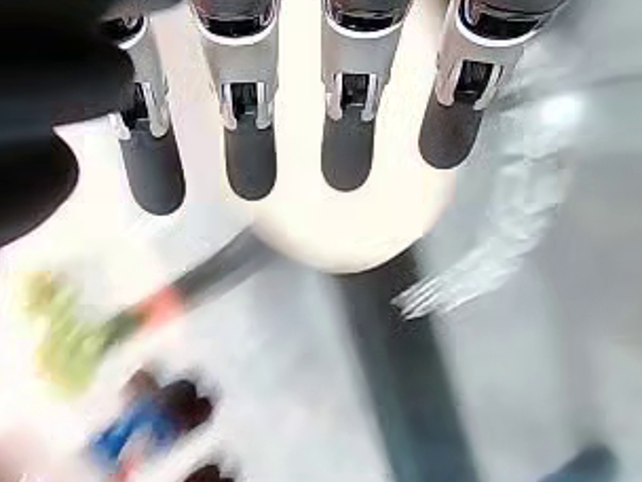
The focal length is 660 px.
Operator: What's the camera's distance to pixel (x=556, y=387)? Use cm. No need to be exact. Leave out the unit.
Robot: 42
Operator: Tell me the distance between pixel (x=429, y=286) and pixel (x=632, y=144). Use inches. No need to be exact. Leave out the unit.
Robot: 6
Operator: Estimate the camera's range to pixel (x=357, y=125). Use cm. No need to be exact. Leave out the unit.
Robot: 16
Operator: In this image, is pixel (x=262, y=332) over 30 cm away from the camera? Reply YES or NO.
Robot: YES
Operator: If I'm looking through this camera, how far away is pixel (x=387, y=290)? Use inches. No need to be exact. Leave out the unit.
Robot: 18
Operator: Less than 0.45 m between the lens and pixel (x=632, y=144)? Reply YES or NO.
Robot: YES
